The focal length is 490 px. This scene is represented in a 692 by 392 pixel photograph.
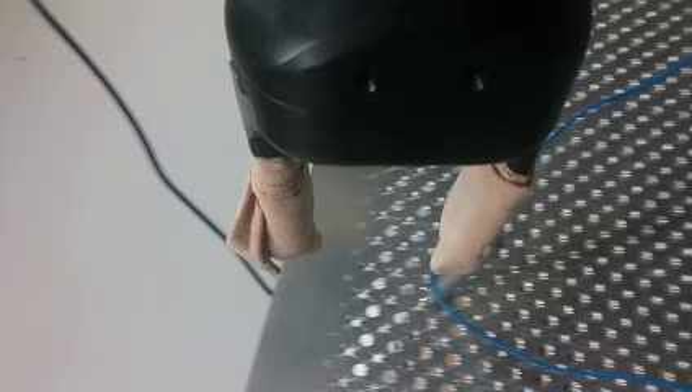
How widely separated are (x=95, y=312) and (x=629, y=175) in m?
0.405

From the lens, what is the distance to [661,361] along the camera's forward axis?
1.103ft

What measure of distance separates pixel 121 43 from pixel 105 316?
228mm

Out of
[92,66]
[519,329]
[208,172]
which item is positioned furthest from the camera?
[92,66]

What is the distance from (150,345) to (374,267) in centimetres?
16.7

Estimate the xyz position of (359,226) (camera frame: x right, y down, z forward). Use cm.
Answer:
(0.6, 1.1, 36.8)

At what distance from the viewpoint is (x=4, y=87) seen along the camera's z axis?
1.355 ft

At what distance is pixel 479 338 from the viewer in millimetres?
343

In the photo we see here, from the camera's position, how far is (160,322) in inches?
13.95

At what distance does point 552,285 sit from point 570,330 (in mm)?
33

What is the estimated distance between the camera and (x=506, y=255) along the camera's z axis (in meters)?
0.359

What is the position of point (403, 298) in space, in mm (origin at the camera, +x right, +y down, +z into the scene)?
(37, 61, 351)

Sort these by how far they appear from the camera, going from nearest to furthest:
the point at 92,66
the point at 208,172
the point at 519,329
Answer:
the point at 519,329, the point at 208,172, the point at 92,66

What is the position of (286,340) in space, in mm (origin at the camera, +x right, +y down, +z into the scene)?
(-45, 90, 344)

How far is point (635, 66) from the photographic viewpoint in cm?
40.2

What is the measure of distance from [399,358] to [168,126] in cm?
25.2

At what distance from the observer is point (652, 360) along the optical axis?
1.107 feet

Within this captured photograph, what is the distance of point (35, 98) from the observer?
0.408m

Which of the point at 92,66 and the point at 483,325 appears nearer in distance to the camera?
the point at 483,325

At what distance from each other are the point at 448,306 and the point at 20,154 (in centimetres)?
35.1

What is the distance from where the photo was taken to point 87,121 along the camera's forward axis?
15.79 inches

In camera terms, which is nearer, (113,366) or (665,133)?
(113,366)

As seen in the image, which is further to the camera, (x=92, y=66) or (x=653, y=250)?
(x=92, y=66)
